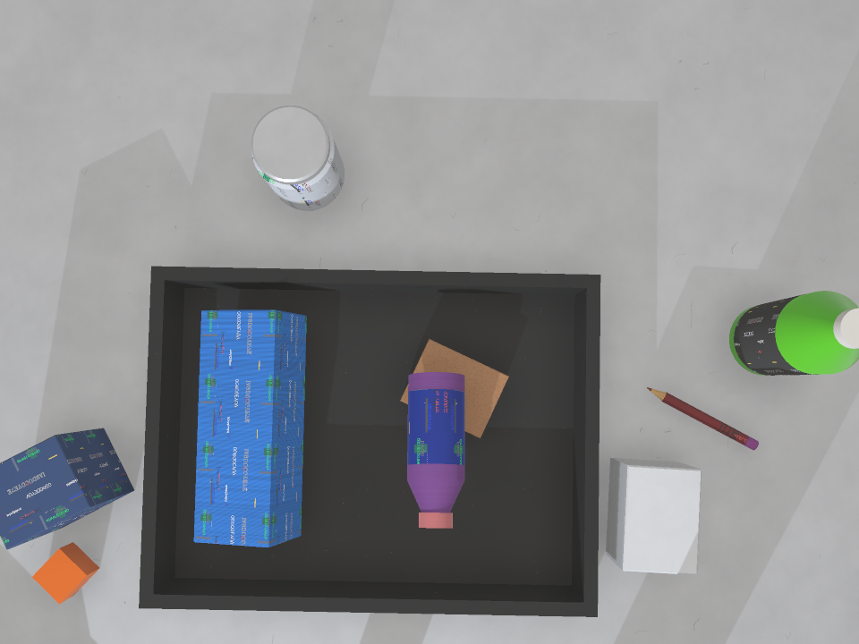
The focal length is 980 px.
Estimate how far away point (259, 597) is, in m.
0.857
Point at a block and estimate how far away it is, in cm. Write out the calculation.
Location: (653, 516)
Edges: (651, 572), (656, 461)
Span in pixels = sqrt((656 - 651)**2 + (572 - 461)**2) = 111 px
Actual span ~ 9.5 cm
Distance = focal length * actual span / span in pixels = 980 * 9.5 / 111 = 83.9 cm
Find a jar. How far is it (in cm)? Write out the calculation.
Location: (298, 157)
Edges: (262, 176), (333, 140)
Span in pixels = sqrt((333 - 262)**2 + (176 - 140)**2) = 80 px
Actual span ~ 6.7 cm
Distance = focal length * actual span / span in pixels = 980 * 6.7 / 80 = 82.1 cm
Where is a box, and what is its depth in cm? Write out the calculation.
Location: (250, 427)
Edges: (247, 545), (253, 310)
Span in pixels = sqrt((253 - 247)**2 + (545 - 310)**2) = 235 px
Actual span ~ 20.5 cm
Distance = focal length * actual span / span in pixels = 980 * 20.5 / 235 = 85.5 cm
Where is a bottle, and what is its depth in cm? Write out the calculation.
Location: (436, 444)
Edges: (436, 372), (436, 527)
Span in pixels = 527 - 372 = 155 px
Actual span ~ 13.4 cm
Distance = focal length * actual span / span in pixels = 980 * 13.4 / 155 = 84.7 cm
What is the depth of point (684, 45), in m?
0.963
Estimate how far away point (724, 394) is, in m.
0.943
